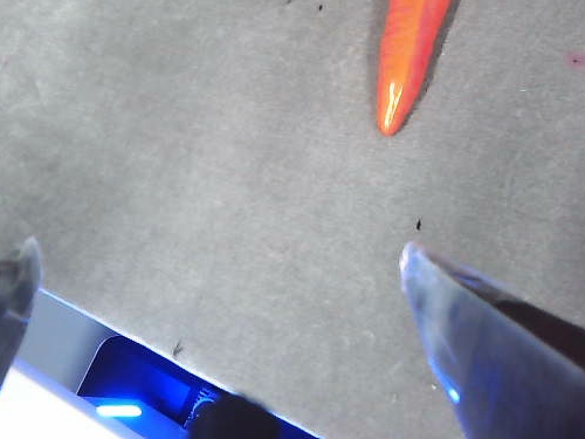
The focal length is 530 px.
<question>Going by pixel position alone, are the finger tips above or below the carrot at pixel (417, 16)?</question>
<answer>below</answer>
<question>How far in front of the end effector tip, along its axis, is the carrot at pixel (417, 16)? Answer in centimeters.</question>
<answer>20.8cm</answer>
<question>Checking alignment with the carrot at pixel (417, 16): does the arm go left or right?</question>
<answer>right</answer>
